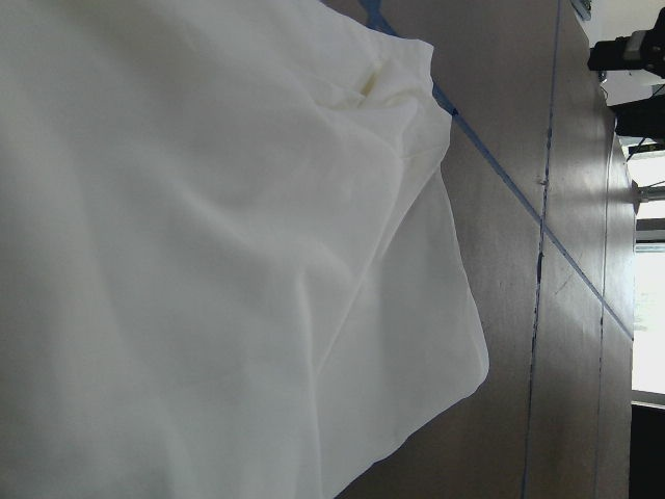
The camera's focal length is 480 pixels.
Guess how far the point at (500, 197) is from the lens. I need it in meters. Around 0.494 meters.
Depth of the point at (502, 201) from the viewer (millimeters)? Maybe 496 millimeters.
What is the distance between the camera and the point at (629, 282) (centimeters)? Approximately 115.3 centimeters.
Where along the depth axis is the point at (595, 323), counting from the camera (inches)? Maybe 33.4 inches.
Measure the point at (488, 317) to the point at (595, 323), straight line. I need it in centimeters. Around 50.3 centimeters, point to point.
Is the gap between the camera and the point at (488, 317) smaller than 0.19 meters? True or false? False
